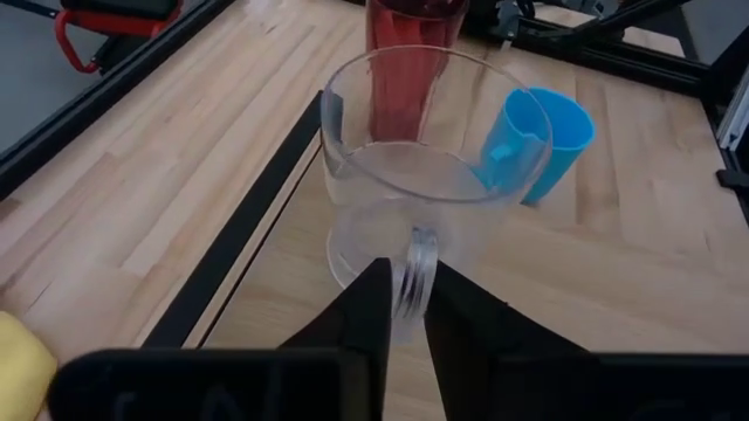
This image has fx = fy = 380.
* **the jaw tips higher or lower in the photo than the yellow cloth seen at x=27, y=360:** higher
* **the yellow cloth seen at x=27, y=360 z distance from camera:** 26 centimeters
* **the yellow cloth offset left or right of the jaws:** 25 centimeters left
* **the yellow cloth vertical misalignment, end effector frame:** 13 centimeters down
